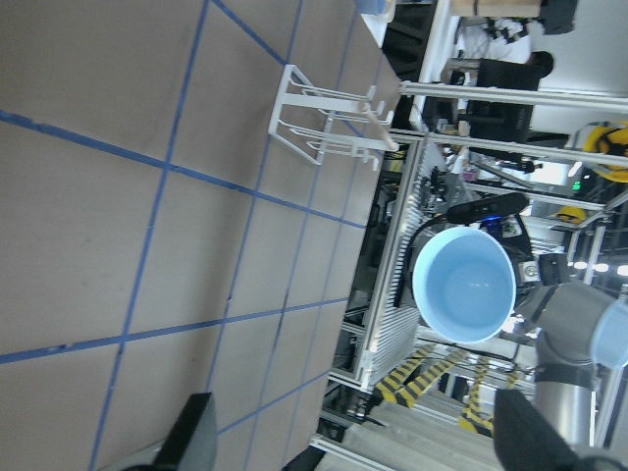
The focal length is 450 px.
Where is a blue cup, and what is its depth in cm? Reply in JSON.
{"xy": [463, 277], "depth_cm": 43.0}
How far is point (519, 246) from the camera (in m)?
0.448
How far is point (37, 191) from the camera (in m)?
0.460
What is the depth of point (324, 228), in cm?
116.4
